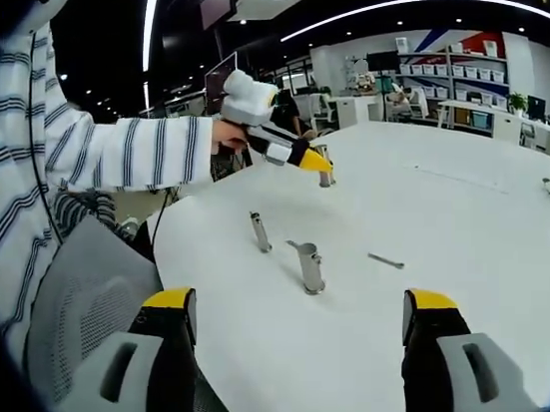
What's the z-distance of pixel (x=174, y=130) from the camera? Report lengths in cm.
25.4 centimetres
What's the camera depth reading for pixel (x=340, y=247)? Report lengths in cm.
28.5 centimetres
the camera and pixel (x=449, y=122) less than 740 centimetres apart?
yep
